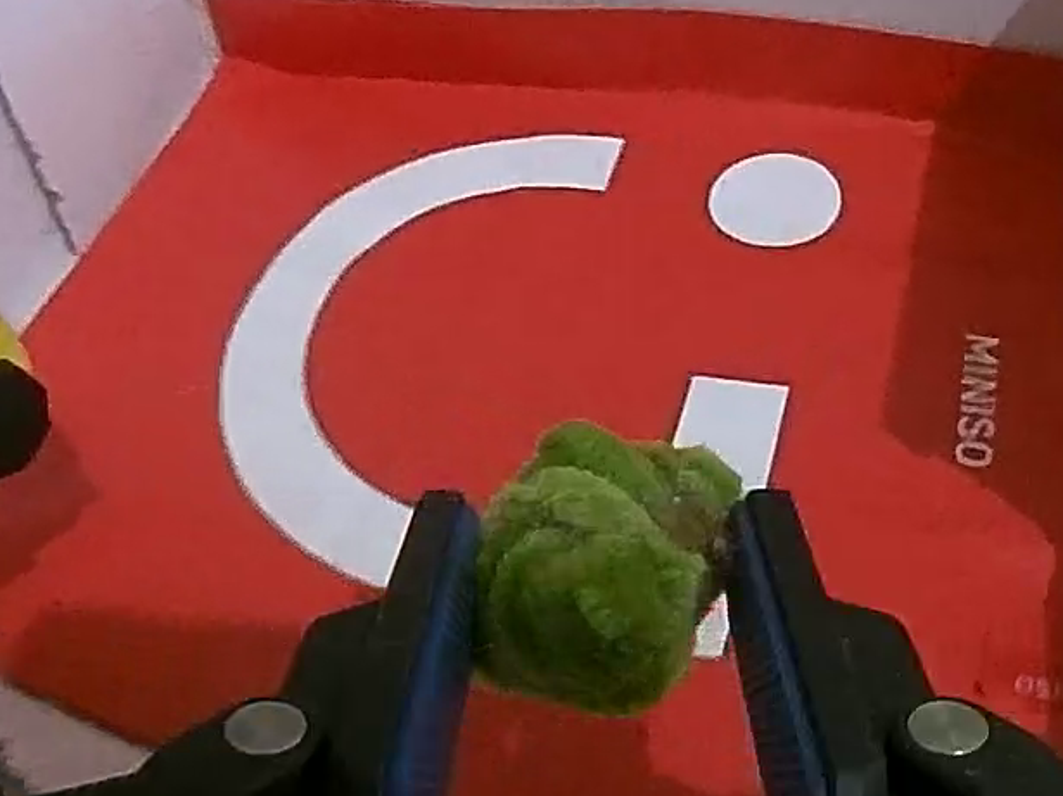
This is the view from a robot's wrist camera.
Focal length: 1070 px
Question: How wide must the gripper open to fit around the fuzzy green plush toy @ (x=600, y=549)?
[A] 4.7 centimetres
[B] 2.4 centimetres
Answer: B

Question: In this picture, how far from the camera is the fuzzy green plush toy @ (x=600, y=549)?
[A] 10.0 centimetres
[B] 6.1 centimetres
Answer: A

